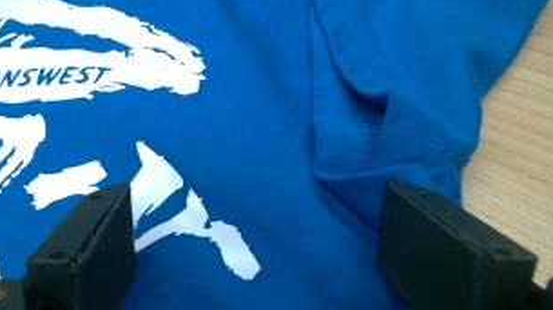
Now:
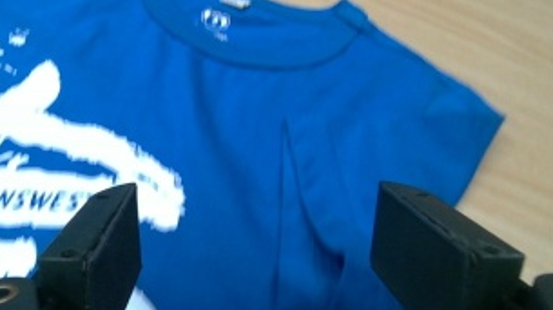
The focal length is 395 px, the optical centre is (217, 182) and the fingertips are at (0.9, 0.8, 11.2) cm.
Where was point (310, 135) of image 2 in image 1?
[340, 5]
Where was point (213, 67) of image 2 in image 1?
out of view
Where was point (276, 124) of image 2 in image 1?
out of view
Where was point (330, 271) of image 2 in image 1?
[371, 120]
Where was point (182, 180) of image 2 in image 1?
[200, 52]
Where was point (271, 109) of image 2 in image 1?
out of view
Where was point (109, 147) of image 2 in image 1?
[120, 25]
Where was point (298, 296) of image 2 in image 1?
[336, 146]
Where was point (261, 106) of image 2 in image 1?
out of view
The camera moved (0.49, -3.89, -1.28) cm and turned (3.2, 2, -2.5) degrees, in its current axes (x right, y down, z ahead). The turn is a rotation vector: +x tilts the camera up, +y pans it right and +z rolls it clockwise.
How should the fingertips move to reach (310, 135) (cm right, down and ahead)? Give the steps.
Same point in image 1: (340, 5)
Lens distortion: small
With the camera's turn undone = (340, 5) rotated by (-3.2, -2, 2.5) degrees = (329, 38)
Disparity in y = 38 - 135 = -97 px
Pixels from centre = 38 - 182 = -144 px
Depth = (focal length * move down - pixels from centre * move ahead) / disparity = (395 * (-3.89) - (-144) * (-1.28)) / (-97) = (-1536.55 - 184.32) / (-97) = -1720.87 / (-97) = 17.7 cm
Right of the camera = (x - centre x) * depth / focal length = (310 - 217) * 17.7 / 395 = 4.2 cm
Down from the camera = (y - centre y) * depth / focal length = (135 - 182) * 17.7 / 395 = -2.1 cm
Offset = (right, down, depth) - fingertips = (4.2, -2.1, 17.7) - (0.9, 0.8, 11.2) = (3.3, -2.9, 6.5) cm
Between the fingers? no
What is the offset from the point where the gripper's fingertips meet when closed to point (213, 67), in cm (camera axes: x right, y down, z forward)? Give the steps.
Same point in image 1: out of view, so can't triangulate
Estimated depth ≈ 19.5 cm
Right of the camera = (x - centre x) * depth / focal length = (213 - 217) * 19.5 / 395 = -0.2 cm
Down from the camera = (y - centre y) * depth / focal length = (67 - 182) * 19.5 / 395 = -5.7 cm
Offset = (right, down, depth) - fingertips = (-0.2, -5.7, 19.5) - (0.9, 0.8, 11.2) = (-1.1, -6.5, 8.3) cm
Between the fingers? no
